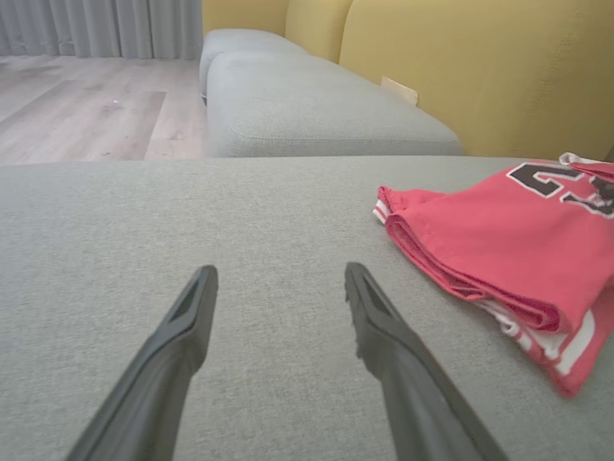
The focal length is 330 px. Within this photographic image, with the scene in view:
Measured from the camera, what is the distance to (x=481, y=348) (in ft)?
0.719

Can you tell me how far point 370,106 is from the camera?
79.7 cm

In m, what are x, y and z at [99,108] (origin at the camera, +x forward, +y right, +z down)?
(1.727, -1.139, -0.674)

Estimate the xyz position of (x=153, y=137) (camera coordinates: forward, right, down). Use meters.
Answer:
(1.469, -0.707, -0.428)

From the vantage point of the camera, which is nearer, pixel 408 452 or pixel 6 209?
pixel 408 452

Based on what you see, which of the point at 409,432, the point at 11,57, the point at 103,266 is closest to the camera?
the point at 409,432

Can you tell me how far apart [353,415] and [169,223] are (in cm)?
21.0

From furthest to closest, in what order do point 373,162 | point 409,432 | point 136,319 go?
point 373,162, point 136,319, point 409,432

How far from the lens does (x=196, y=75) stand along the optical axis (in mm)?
2683

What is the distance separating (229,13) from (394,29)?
1846mm

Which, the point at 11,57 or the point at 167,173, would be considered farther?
the point at 11,57

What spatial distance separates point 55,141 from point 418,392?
5.643 ft

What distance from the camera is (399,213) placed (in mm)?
282

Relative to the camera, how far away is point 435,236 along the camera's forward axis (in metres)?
0.271

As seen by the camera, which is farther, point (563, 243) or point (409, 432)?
point (563, 243)

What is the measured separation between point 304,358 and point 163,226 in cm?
16.9

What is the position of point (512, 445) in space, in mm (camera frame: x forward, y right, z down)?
(177, 112, 117)

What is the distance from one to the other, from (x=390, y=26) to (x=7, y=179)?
1212 millimetres

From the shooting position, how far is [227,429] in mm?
158

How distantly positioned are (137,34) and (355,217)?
373.4 cm

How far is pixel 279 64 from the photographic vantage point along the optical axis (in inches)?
45.64

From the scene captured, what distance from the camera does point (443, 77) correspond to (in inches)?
35.63

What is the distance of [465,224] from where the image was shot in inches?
10.85
